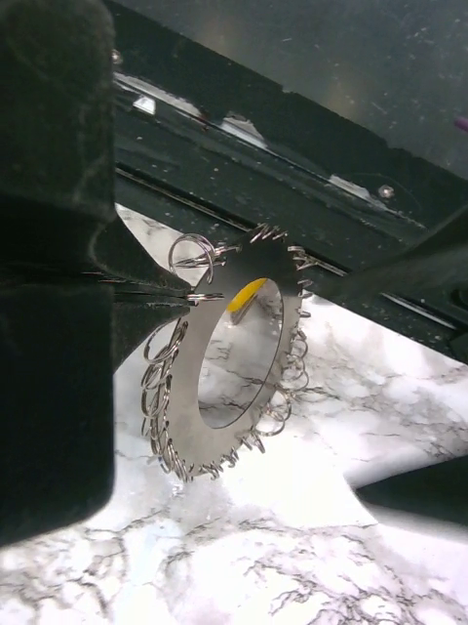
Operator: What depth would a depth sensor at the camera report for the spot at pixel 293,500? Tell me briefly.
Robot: 26.6 cm.
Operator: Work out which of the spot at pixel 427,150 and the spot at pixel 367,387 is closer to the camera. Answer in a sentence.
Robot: It's the spot at pixel 367,387.
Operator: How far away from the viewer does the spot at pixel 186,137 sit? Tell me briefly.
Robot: Roughly 29.5 cm from the viewpoint.
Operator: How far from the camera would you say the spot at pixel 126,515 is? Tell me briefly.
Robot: Looks like 24.4 cm.
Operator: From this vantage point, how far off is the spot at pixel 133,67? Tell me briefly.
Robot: 29.1 cm.
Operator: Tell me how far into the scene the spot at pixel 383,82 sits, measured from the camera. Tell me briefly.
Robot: 33.8 cm from the camera.
